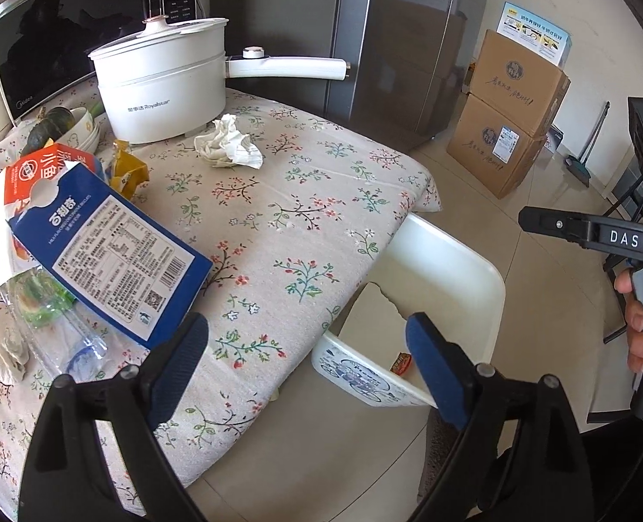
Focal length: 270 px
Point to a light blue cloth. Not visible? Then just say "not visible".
not visible

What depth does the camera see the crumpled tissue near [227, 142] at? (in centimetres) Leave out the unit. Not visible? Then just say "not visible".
27.8

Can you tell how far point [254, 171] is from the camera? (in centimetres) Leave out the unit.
31.2

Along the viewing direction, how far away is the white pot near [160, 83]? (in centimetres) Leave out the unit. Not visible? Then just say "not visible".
24.8

